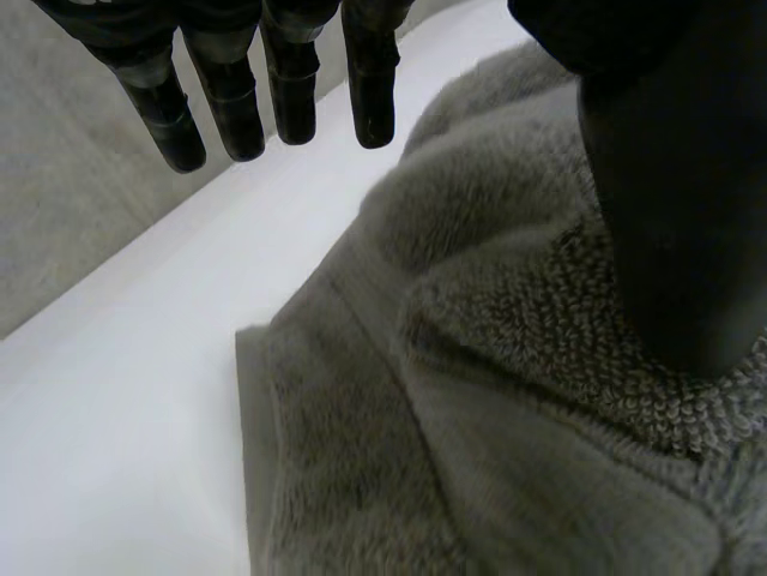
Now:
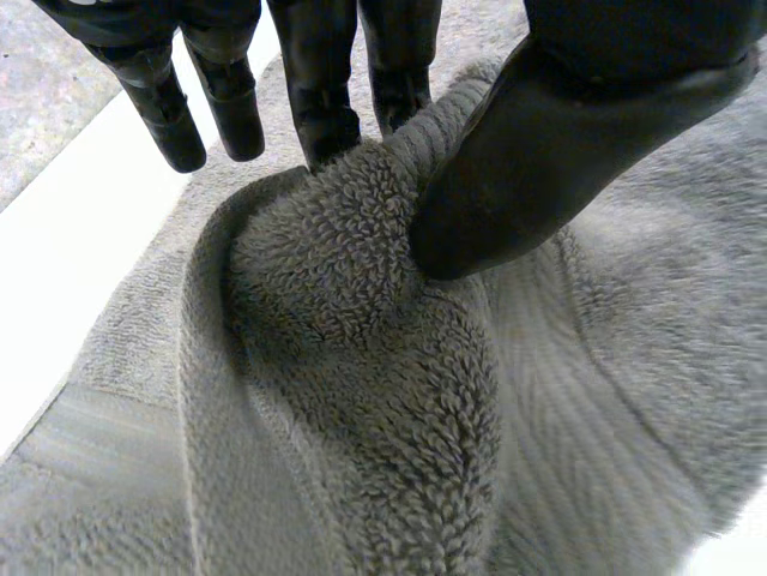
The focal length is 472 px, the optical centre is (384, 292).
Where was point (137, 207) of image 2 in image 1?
[97, 369]
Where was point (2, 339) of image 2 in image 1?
out of view
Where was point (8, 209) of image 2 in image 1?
[2, 342]
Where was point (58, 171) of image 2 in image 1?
[57, 309]
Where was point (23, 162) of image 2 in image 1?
[31, 298]
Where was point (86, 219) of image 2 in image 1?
[53, 371]
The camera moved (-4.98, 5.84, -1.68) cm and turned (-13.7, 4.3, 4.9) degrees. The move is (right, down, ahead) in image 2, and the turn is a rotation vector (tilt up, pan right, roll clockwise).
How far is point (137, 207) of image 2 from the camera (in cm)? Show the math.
In image 1: (97, 369)
Lens distortion: small
Corrected for the turn = (97, 369) rotated by (13.7, -4.3, -4.9) degrees = (55, 283)
Parallax in x = 55 − 137 = -82 px
Pixels from centre = 55 − 384 = -329 px
Depth = (focal length × move right − pixels from centre × move ahead) ÷ parallax = (472 × (-4.98) − (-329) × (-1.68)) ÷ (-82) = (-2350.56 − 552.72) ÷ (-82) = -2903.28 ÷ (-82) = 35.4 cm
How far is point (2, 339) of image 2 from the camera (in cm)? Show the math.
In image 1: out of view, so can't triangulate
Depth ≈ 31.8 cm
